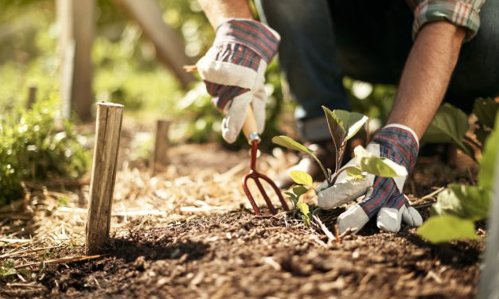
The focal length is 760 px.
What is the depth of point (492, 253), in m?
0.876
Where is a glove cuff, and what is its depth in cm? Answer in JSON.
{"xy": [249, 36], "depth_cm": 125.4}
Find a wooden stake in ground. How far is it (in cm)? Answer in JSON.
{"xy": [103, 176], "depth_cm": 108.7}
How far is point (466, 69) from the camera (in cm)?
142.9
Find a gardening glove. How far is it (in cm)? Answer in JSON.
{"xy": [239, 71], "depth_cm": 122.5}
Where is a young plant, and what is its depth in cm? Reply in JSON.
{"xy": [341, 138], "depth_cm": 114.6}
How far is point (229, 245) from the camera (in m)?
1.042
